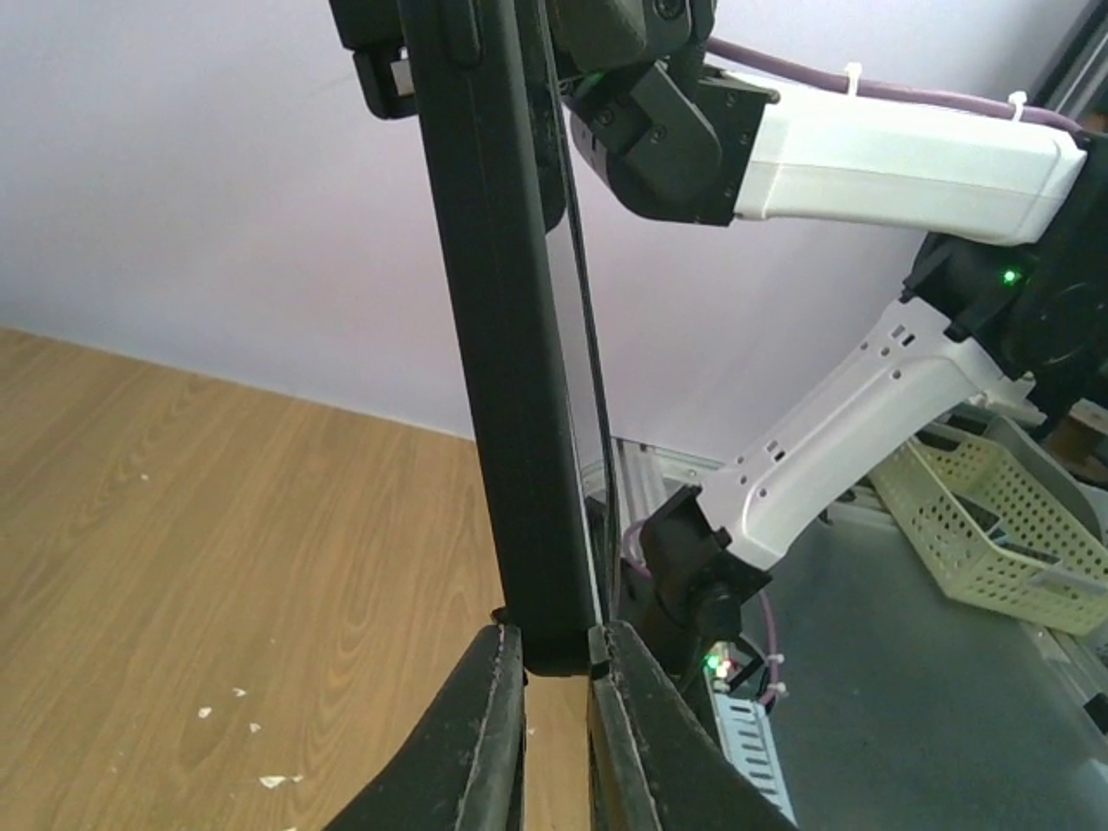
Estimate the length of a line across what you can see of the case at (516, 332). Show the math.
True size: about 1.2 cm
Opposite edges: (459, 342), (558, 326)
Size in pixels = sqrt((558 - 459)^2 + (342 - 326)^2) = 100 px
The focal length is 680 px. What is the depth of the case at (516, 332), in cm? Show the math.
Depth = focal length * true size / size in pixels = 680 * 1.2 / 100 = 8.2 cm
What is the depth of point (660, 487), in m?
0.757
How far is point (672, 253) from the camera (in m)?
0.692
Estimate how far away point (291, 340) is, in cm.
73.2
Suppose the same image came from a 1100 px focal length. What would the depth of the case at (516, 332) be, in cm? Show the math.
Depth = focal length * true size / size in pixels = 1100 * 1.2 / 100 = 13.2 cm
